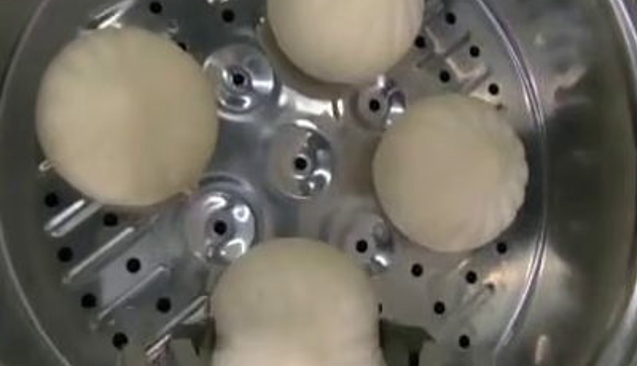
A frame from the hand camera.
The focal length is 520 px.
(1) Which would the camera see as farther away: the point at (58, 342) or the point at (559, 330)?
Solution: point at (559, 330)
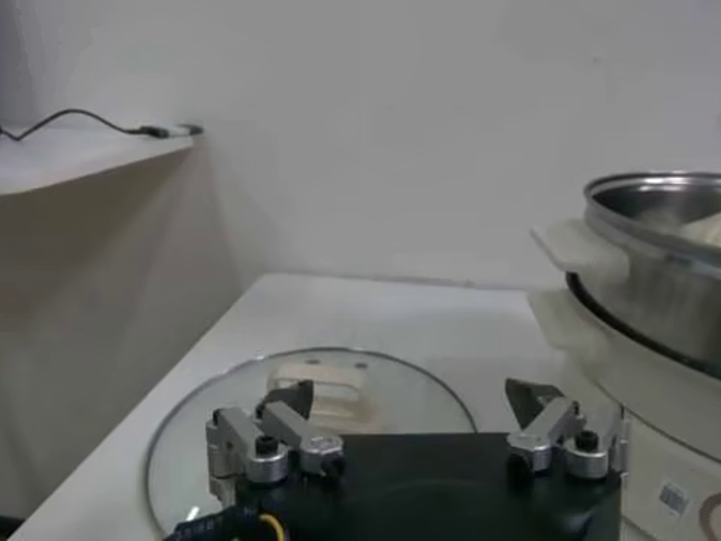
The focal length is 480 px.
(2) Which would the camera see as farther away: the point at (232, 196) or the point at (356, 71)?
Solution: point at (232, 196)
